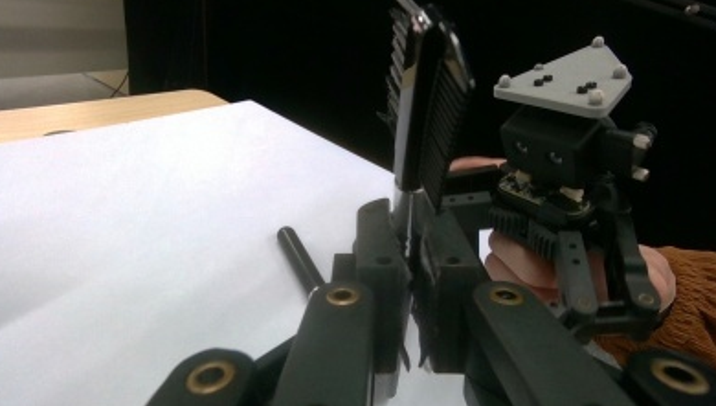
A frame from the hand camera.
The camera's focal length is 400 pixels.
**Question:** For the log: distance between the grey plate at (562, 78) and pixel (142, 162)? Use mm. Digits only.
**Answer:** 365

**Question:** Report the point-to-point distance between pixel (652, 83) and pixel (140, 61). Use mm. Digits only.
**Answer:** 1338

**Question:** How far does the camera sit from the grey plate at (562, 78)? Use mm. Digits only.
**Answer:** 201

**Question:** Kindly provide the distance between pixel (140, 74) and pixel (186, 281). Use mm. Digits only.
**Answer:** 1198

